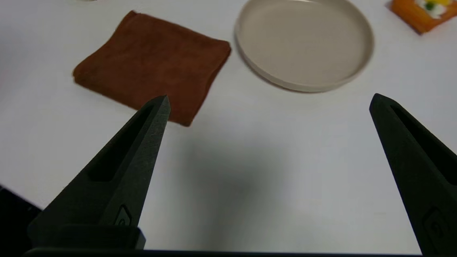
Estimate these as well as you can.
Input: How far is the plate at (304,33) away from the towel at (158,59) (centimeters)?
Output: 24.1 centimeters
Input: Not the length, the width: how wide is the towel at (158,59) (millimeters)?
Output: 180 millimeters
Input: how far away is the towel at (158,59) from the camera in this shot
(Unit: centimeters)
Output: 38.8 centimeters
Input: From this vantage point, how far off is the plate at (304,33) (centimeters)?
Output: 44.5 centimeters
